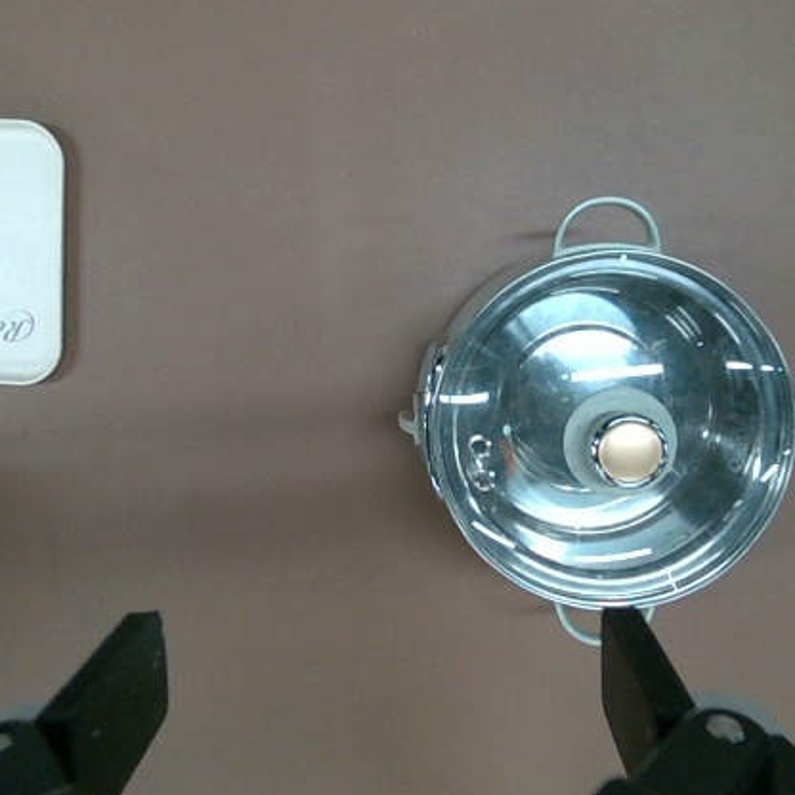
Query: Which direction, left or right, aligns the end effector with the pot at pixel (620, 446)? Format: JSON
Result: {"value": "right"}
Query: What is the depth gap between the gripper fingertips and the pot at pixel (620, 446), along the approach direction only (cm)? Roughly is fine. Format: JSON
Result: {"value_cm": 28}
